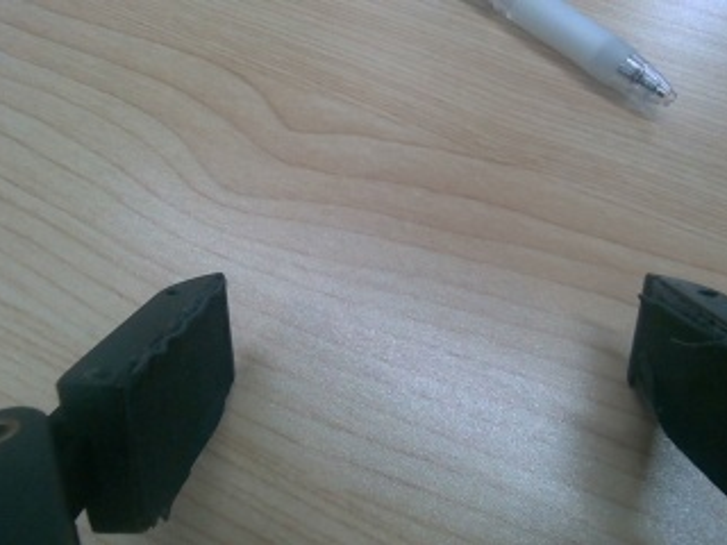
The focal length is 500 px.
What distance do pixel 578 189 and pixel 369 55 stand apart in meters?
0.073

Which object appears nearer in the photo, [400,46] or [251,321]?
[251,321]

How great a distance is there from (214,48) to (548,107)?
0.101 meters

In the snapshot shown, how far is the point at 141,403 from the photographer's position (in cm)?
6.2

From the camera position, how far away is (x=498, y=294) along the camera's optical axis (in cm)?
11.0

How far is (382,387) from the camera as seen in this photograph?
3.98 inches

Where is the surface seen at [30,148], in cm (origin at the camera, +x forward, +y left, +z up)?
(13.6, 8.9, 3.3)

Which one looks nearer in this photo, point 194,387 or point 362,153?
point 194,387

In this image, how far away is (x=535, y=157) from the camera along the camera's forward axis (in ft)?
0.416

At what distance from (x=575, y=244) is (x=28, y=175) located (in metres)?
0.139

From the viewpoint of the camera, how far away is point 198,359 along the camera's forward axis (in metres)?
0.076

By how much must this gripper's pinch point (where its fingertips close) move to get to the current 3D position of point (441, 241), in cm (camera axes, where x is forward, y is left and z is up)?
(0.5, -0.4, 1.4)

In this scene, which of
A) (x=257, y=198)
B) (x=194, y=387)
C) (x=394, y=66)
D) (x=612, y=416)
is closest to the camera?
(x=194, y=387)

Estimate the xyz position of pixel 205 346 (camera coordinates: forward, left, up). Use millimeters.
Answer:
(78, 25, -12)

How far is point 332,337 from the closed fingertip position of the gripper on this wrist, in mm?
23

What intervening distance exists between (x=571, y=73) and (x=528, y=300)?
76mm

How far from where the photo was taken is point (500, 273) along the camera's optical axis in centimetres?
11.2

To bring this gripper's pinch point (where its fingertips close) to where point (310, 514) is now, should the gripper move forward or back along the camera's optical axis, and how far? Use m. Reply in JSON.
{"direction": "back", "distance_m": 0.021}

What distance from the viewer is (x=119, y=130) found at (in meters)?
0.138

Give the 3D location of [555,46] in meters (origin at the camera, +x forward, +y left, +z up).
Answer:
(0.142, -0.057, 0.067)

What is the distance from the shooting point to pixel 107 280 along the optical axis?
0.116 m

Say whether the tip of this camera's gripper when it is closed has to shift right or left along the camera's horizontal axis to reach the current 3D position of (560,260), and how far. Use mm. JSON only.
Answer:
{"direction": "right", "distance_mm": 31}

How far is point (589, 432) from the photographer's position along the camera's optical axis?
0.095 m

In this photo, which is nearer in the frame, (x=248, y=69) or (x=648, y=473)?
(x=648, y=473)

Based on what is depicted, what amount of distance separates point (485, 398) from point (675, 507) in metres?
0.039

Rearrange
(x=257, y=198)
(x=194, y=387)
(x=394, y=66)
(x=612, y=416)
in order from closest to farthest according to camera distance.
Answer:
(x=194, y=387) → (x=612, y=416) → (x=257, y=198) → (x=394, y=66)

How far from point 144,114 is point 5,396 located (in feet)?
0.260
